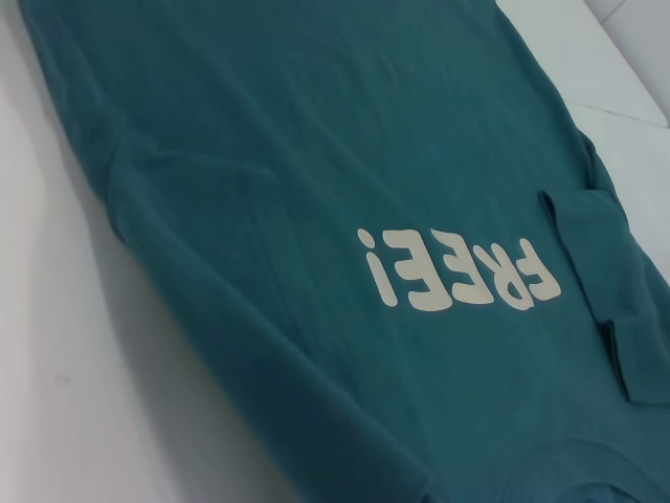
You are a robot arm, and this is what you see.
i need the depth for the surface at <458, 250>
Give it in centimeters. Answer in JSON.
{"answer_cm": 40.1}
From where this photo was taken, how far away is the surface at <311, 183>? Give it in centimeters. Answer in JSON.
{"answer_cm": 34.8}
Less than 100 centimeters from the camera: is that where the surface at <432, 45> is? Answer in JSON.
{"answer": true}
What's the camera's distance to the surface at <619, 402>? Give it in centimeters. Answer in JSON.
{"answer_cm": 40.8}
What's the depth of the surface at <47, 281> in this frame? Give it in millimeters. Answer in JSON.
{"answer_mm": 243}
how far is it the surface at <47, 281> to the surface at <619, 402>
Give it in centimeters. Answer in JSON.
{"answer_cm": 34.4}
